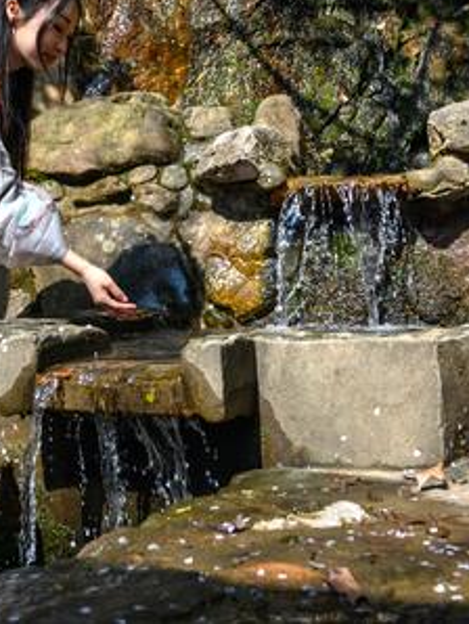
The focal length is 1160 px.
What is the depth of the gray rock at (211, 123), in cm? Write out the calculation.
Opposite edges: (183, 122), (233, 122)
True span ≈ 24.3 cm
Span in the image = 233 - 183 = 50 px
Depth = focal length × true span / span in the image = 1160 × 24.3 / 50 = 563.8 cm
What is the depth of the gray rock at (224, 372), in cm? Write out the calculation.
Opposite edges: (219, 334), (219, 422)
True span ≈ 24.7 cm
Span in the image = 422 - 334 = 88 px
Depth = focal length × true span / span in the image = 1160 × 24.7 / 88 = 325.6 cm
